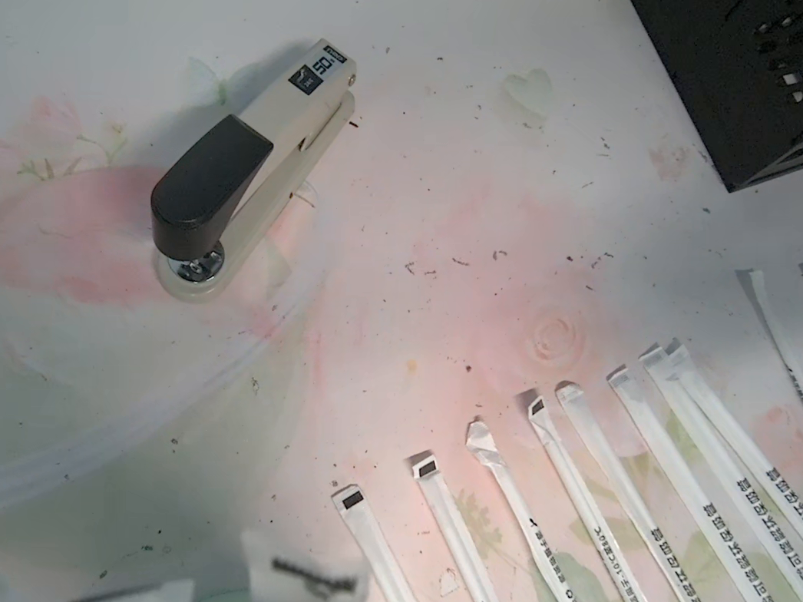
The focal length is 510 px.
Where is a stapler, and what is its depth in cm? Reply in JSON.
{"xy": [223, 192], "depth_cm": 22.6}
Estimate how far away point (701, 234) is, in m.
0.331
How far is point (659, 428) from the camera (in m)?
0.294
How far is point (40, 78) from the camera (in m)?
0.285
